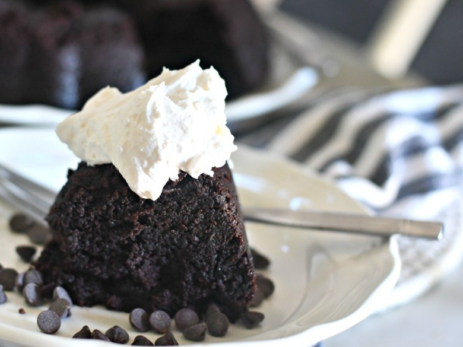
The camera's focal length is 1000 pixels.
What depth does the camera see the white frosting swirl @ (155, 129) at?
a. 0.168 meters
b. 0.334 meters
b. 0.334 meters
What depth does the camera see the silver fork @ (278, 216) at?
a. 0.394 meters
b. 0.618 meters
a. 0.394 meters
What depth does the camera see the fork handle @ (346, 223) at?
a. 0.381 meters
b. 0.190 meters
a. 0.381 meters
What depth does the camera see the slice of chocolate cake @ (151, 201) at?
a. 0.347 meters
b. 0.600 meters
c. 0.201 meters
a. 0.347 meters
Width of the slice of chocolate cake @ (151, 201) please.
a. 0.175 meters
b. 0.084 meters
b. 0.084 meters
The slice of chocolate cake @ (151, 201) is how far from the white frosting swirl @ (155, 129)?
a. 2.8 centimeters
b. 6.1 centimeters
a. 2.8 centimeters
